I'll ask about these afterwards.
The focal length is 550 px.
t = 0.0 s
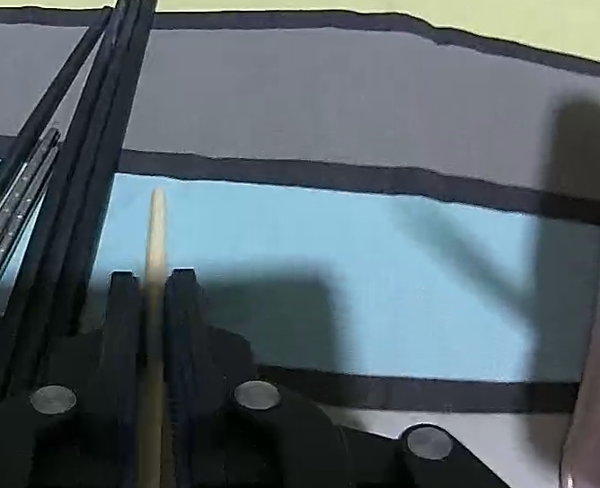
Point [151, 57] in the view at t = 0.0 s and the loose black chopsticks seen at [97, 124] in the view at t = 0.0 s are 0.027 m apart.
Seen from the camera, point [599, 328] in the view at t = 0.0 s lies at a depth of 0.131 m.
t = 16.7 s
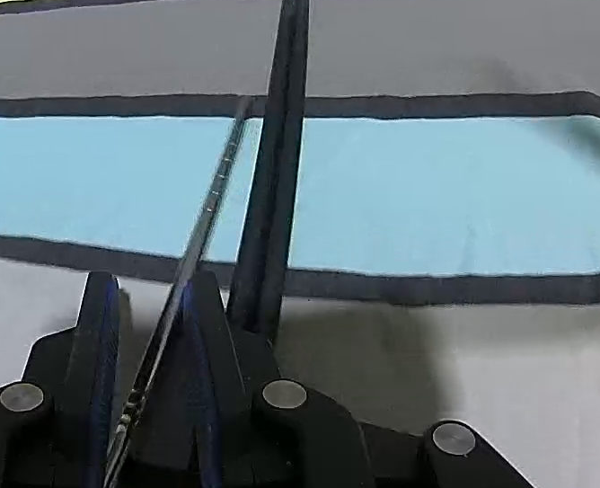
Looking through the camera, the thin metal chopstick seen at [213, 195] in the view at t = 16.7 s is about 0.143 m away.
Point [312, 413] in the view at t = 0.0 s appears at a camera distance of 0.082 m.
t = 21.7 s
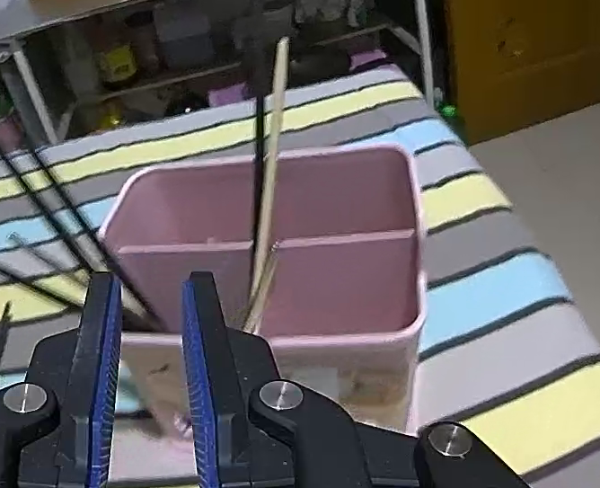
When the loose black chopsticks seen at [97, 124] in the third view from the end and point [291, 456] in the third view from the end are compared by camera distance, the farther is the loose black chopsticks seen at [97, 124] in the third view from the end.
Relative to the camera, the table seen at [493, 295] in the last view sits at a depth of 0.361 m.
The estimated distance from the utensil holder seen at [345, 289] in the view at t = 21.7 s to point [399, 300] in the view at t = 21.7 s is 0.028 m.
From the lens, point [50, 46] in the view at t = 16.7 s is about 0.174 m away.
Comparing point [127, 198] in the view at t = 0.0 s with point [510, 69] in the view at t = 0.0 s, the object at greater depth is point [510, 69] in the view at t = 0.0 s.
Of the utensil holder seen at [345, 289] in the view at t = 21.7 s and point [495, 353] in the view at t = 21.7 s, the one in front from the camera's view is the utensil holder seen at [345, 289] in the view at t = 21.7 s.
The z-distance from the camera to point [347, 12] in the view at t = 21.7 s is 1.550 m.
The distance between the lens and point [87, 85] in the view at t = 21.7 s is 1.488 m.
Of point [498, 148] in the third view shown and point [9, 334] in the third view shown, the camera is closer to point [9, 334] in the third view shown.
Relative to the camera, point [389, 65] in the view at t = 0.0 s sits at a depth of 0.156 m.
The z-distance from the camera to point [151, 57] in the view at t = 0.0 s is 0.151 m.
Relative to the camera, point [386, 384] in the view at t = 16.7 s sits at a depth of 0.119 m.
